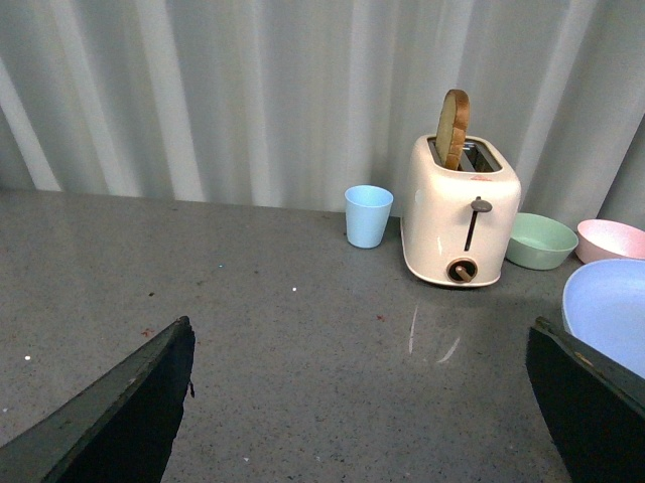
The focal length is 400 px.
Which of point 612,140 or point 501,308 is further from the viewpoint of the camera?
point 612,140

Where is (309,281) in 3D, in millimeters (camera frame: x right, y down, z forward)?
(-18, 50, 588)

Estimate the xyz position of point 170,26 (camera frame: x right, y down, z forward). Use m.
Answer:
(-0.232, -0.339, 0.611)

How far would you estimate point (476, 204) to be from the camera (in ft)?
1.59

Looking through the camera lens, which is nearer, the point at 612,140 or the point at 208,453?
the point at 208,453

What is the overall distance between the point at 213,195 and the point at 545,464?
0.67 m

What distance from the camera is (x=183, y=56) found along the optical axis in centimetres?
64.2

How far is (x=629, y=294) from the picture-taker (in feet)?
1.40

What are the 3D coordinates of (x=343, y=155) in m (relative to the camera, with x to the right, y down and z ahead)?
(0.037, -0.161, 0.707)

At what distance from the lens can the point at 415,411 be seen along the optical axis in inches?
15.84

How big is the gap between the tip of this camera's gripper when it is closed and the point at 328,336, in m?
0.40

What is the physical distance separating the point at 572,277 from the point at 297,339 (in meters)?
0.30

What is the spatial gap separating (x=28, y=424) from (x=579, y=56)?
33.88 inches

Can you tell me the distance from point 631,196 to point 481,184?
0.40 metres

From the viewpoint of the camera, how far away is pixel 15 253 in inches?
24.99

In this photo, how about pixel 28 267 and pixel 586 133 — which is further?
pixel 586 133

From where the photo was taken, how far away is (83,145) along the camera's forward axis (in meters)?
0.78

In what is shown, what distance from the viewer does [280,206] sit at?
2.595ft

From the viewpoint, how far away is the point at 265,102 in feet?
2.17

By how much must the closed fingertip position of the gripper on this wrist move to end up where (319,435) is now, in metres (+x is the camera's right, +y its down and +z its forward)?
(-0.011, 0.156, 0.276)

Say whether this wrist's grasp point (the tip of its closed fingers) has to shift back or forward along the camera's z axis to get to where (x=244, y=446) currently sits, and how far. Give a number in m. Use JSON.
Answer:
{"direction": "forward", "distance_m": 0.265}

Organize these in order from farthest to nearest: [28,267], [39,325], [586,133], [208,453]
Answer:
[586,133] → [28,267] → [39,325] → [208,453]

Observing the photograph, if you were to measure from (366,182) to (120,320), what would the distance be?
1.513ft

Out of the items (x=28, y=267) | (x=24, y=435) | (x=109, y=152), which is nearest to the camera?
(x=24, y=435)

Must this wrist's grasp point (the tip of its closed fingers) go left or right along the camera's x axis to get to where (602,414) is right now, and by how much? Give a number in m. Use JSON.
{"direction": "right", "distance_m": 0.044}

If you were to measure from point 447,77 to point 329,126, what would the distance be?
0.675ft

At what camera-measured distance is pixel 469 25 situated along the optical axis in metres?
0.59
